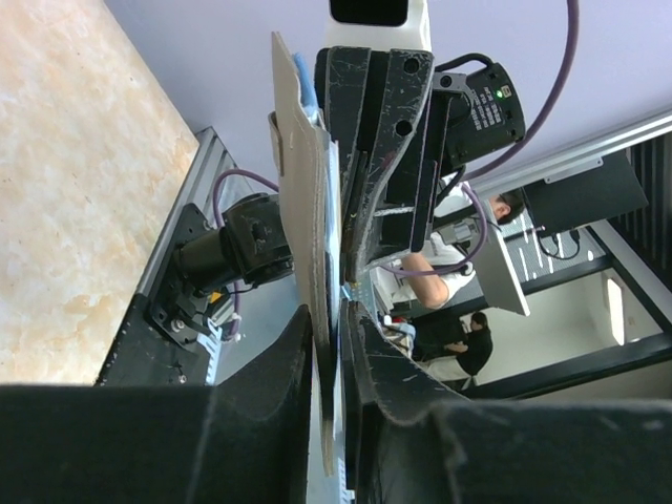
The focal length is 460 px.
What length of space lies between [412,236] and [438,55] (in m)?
0.527

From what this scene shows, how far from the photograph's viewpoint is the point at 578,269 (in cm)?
432.4

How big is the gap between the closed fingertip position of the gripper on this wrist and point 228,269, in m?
0.352

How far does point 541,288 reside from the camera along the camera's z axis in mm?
4400

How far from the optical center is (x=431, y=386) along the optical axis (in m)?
0.082

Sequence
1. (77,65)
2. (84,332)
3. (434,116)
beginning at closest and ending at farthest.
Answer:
(434,116)
(84,332)
(77,65)

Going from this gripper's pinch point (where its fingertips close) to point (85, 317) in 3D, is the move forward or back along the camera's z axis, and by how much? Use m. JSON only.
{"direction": "forward", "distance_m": 0.211}

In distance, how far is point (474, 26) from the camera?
64.7 cm

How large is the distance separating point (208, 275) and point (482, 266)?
835 millimetres

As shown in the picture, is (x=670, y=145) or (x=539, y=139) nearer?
(x=539, y=139)

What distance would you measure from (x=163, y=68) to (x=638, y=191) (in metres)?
0.889

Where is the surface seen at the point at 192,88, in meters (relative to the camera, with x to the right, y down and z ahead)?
(-0.222, -0.252, 0.695)

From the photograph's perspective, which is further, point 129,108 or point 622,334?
point 622,334

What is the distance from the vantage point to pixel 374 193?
0.195 m

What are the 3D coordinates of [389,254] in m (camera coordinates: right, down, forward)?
(0.027, 0.001, 0.229)

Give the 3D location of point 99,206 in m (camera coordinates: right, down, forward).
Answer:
(-0.223, -0.043, 0.423)

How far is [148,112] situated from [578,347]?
450.6 cm

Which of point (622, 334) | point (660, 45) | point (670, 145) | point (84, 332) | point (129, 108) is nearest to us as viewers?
point (84, 332)

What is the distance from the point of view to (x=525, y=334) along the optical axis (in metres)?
4.308

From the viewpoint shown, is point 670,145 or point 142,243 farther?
point 670,145

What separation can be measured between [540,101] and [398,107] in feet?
2.034

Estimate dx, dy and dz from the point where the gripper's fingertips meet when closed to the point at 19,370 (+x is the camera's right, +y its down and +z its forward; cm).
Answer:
(-20.6, 5.8, 14.3)

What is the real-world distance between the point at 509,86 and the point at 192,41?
0.522 m

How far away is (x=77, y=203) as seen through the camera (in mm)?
396

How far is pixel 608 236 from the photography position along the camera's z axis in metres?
4.271

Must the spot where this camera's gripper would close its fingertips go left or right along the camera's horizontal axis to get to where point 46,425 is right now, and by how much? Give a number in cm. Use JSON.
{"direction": "left", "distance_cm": 2.0}

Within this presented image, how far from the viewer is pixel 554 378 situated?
4162 millimetres
